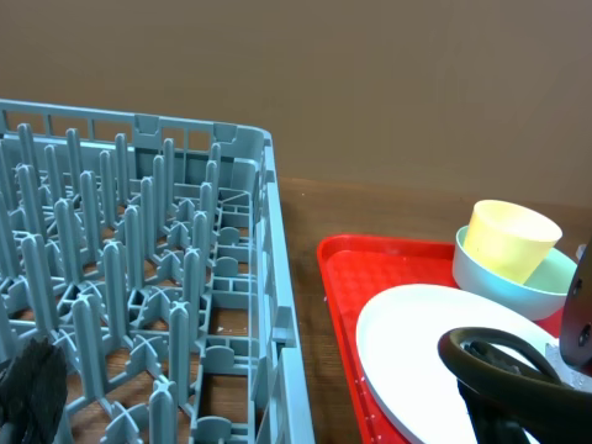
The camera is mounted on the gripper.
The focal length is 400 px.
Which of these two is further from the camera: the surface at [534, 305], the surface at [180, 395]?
The surface at [534, 305], by depth.
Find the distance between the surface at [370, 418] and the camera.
Close to 11.0 in.
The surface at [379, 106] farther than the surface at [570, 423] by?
It's 20.6 in deeper.
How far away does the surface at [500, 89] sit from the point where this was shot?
23.4 in, roughly.
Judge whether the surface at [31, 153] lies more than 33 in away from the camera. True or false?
False
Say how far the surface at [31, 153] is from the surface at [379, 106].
About 17.9 in apart.
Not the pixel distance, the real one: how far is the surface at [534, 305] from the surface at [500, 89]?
The distance is about 13.7 in.
